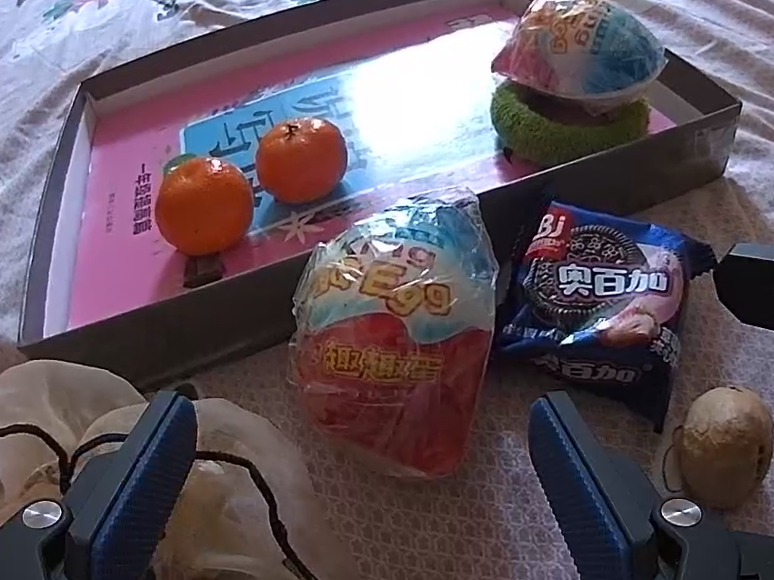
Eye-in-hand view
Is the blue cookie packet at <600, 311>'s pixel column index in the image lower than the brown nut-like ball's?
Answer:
yes
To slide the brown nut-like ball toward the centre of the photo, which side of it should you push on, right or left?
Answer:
right
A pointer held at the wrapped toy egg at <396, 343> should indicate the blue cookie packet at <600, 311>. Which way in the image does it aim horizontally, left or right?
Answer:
right
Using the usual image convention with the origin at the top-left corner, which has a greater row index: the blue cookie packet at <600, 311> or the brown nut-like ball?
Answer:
the brown nut-like ball
